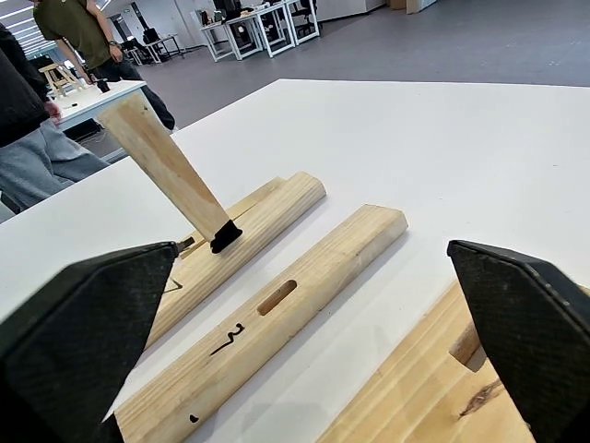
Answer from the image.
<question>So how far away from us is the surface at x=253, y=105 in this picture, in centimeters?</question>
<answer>62.5 cm</answer>
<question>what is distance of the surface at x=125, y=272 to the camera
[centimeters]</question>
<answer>7.2 cm</answer>
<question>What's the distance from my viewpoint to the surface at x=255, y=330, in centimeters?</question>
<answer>17.4 cm</answer>
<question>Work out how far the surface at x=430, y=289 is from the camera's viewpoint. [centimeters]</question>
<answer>18.6 cm</answer>
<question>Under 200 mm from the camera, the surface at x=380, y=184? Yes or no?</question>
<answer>no</answer>
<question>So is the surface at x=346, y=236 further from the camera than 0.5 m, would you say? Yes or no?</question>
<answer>no</answer>
